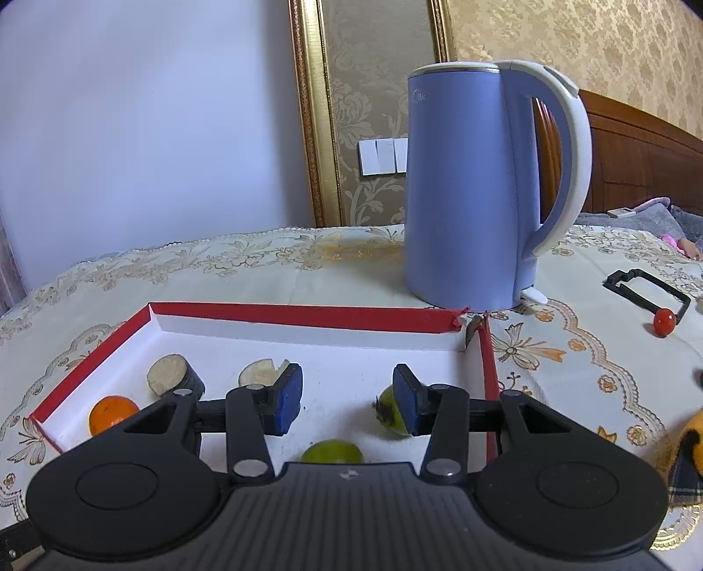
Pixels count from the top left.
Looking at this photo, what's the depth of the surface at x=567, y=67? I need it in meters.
0.715 m or so.
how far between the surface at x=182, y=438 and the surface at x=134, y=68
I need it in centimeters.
Approximately 106.5 cm.
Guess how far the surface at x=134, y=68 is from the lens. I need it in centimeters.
Close to 63.4 cm.
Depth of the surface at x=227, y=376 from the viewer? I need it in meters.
0.246 m from the camera.
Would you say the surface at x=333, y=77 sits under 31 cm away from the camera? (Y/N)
N.
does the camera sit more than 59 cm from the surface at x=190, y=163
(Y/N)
Y.
